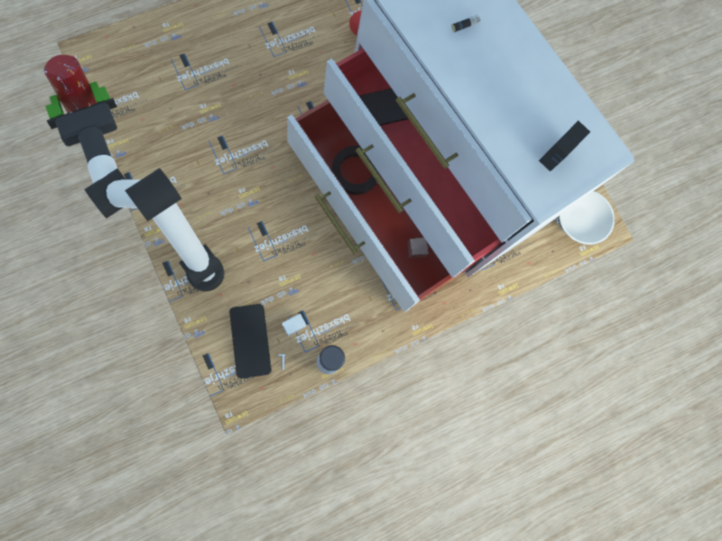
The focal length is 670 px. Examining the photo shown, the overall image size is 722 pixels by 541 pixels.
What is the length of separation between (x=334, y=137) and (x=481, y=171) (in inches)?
20.50

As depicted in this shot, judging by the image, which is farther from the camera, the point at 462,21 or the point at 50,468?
the point at 50,468

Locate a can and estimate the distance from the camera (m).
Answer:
(330,359), 1.353 m

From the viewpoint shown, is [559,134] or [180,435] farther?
[180,435]

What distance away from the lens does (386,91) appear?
1444mm

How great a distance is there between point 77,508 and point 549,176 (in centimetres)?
185.3

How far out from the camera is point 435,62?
3.765 feet

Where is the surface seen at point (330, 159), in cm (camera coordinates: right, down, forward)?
(-7.1, -26.1, 156.7)

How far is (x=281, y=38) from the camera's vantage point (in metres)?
1.63

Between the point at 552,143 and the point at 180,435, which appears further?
the point at 180,435

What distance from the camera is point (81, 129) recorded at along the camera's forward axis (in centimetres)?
121.9

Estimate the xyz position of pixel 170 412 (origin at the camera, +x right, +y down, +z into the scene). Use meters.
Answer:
(-0.641, 0.477, 2.245)

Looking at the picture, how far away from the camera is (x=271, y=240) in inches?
60.11

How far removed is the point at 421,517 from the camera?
2260mm

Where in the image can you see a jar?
(69,82)

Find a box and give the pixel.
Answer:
(564, 145)

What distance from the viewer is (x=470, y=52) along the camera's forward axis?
115.8 centimetres

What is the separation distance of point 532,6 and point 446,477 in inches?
73.67

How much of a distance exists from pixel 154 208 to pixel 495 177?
56.7cm

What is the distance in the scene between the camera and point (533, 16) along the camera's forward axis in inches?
106.28
